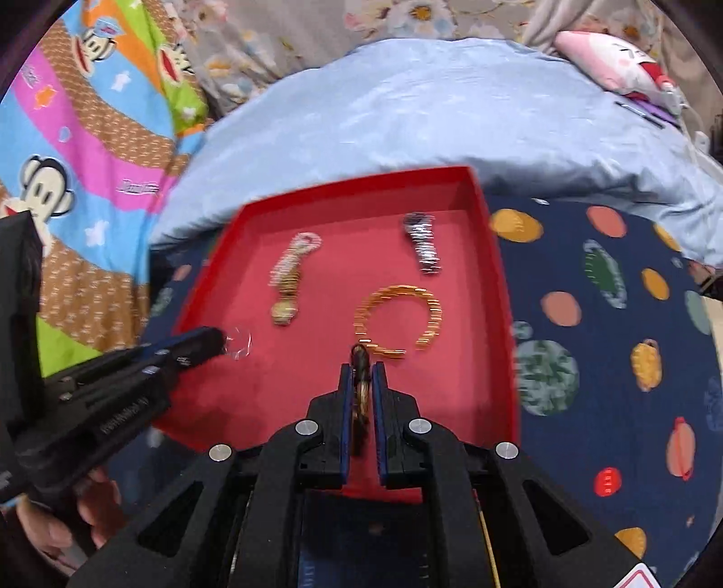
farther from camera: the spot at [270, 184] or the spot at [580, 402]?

The spot at [270, 184].

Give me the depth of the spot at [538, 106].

28.8 cm.

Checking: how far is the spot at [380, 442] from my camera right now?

7.2 cm.

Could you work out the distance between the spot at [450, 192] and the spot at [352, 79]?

58.7 cm.

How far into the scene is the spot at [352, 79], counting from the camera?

55.1 cm.

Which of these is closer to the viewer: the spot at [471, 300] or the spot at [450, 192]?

The spot at [471, 300].

